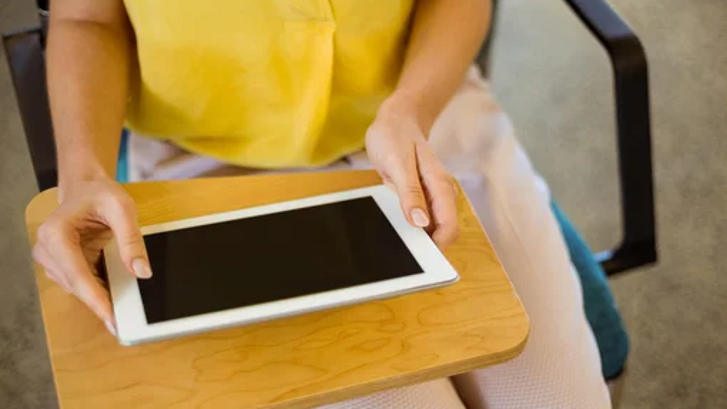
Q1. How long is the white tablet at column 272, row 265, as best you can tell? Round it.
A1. 24 cm

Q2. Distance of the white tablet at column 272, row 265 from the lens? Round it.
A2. 92 cm

